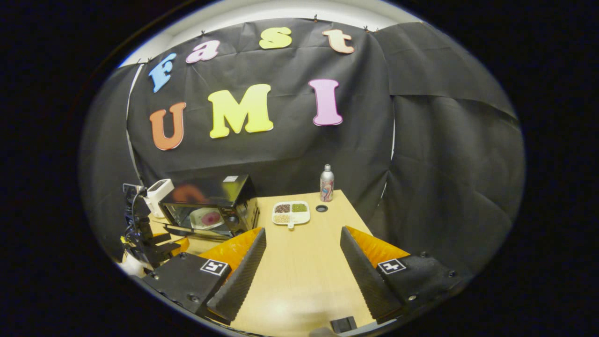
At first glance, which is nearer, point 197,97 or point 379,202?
point 197,97

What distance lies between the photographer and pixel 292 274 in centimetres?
33.5

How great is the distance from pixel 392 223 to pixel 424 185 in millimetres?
396

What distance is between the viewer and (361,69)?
0.62 m

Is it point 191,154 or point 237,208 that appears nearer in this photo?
point 237,208

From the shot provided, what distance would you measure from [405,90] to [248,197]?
996mm

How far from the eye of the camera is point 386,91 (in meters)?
0.66

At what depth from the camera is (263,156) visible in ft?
2.52

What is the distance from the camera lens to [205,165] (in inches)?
28.60

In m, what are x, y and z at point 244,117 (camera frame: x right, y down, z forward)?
(-0.289, -0.320, 0.689)

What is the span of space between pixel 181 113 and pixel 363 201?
133.0 cm

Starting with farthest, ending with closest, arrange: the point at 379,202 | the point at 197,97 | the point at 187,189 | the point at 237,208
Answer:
the point at 379,202 → the point at 197,97 → the point at 187,189 → the point at 237,208

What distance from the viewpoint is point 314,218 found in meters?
0.59

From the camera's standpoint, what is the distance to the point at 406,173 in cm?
69.6

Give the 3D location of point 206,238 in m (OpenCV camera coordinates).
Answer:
(-0.373, 0.297, 0.448)

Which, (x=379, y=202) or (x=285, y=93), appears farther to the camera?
(x=379, y=202)

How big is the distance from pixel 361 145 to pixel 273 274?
824 mm

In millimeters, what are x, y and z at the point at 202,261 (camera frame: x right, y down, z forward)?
(-64, 66, 63)

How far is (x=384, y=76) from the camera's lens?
61.7cm

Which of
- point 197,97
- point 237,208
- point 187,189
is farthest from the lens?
point 197,97

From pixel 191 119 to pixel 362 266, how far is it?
0.95 meters

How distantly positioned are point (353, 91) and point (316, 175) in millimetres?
594

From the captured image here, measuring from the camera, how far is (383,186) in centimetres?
92.4
